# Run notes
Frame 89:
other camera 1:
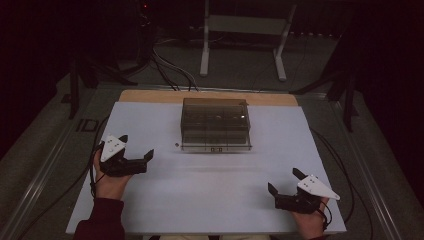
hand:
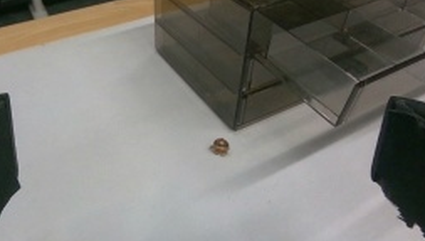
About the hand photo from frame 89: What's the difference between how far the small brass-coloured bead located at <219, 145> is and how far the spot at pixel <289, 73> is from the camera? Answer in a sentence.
The small brass-coloured bead located at <219, 145> is farther by 0.042 meters.
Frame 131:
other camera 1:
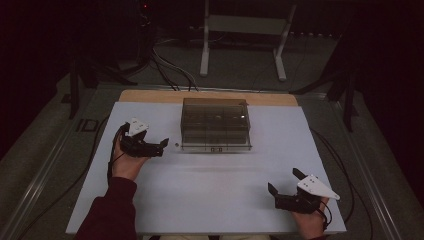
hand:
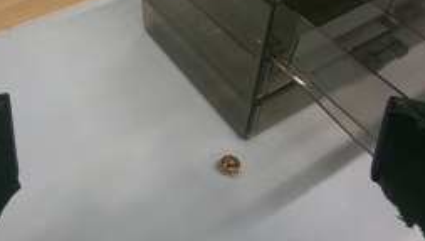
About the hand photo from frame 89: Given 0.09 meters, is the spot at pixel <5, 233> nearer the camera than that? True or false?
false
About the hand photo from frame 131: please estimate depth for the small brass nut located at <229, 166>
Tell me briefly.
0.223 meters or so.
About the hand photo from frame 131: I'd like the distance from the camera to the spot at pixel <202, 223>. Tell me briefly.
Estimated at 0.207 meters.
